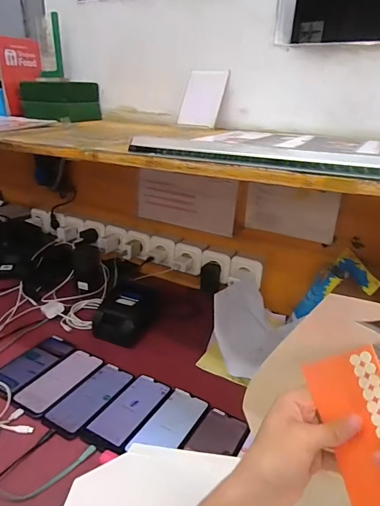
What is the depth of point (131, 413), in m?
0.633
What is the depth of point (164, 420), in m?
0.609
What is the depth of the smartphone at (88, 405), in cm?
65.7
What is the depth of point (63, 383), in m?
0.683
